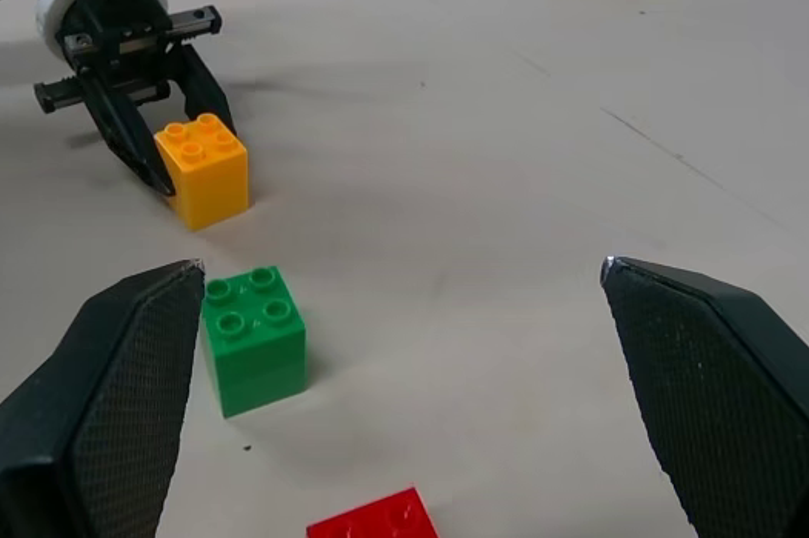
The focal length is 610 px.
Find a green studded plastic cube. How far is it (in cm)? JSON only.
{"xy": [256, 329], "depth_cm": 19.0}
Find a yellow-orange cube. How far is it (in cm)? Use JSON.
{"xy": [205, 159], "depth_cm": 25.4}
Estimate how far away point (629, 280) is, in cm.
9.3
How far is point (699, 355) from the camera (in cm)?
7.6
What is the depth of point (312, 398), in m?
0.211
